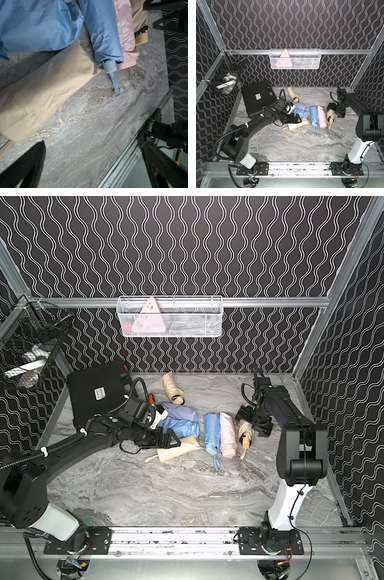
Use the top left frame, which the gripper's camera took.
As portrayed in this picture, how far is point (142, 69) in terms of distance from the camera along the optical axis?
0.387m

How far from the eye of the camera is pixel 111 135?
310mm

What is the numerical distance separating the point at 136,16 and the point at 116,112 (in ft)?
0.850

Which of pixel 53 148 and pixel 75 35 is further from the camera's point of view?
pixel 53 148

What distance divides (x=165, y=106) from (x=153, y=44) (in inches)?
12.47

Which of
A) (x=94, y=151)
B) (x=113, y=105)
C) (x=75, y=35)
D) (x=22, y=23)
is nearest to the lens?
(x=22, y=23)

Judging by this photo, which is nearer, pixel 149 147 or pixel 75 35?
pixel 149 147

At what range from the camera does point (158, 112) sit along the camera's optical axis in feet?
1.607

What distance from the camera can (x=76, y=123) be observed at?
0.232 metres

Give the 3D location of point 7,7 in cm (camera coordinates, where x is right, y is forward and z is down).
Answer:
(-9.0, 10.6, -8.4)

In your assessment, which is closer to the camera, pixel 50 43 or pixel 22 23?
pixel 22 23

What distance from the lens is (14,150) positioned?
0.553ft

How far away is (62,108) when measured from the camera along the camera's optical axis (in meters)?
0.210

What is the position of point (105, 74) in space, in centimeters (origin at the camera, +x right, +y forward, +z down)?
(3.2, 27.5, -4.9)

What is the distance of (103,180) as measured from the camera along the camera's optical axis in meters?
0.304

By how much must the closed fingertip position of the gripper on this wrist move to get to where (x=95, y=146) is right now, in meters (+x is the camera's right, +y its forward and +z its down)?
(0.004, 0.178, 0.080)

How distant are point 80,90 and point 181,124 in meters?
0.387

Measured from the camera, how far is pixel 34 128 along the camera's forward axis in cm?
14.9

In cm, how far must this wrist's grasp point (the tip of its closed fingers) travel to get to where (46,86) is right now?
10.1

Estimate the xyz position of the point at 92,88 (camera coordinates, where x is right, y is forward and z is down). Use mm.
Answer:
(-3, 252, -12)

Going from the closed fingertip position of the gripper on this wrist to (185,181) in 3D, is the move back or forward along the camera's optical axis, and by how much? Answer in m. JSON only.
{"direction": "back", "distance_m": 0.041}

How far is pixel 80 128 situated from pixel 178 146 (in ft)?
1.193

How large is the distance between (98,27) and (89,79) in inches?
3.85

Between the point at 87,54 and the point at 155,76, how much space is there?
36.6 centimetres

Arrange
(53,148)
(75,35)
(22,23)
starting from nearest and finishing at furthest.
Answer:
(22,23)
(75,35)
(53,148)

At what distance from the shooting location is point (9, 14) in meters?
0.106

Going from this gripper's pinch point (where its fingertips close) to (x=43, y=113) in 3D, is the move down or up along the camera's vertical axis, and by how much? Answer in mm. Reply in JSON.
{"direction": "up", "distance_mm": 21}
